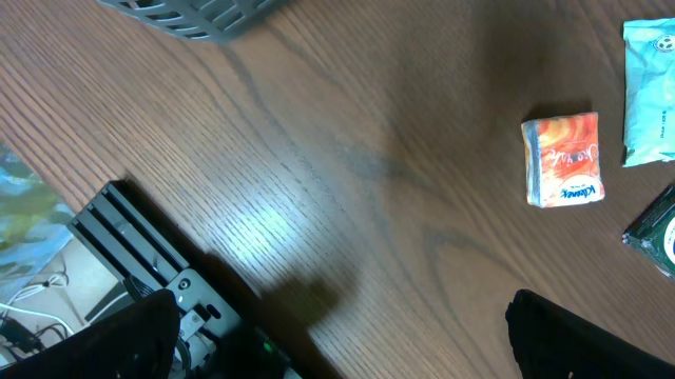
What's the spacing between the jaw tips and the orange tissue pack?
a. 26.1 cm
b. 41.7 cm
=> a
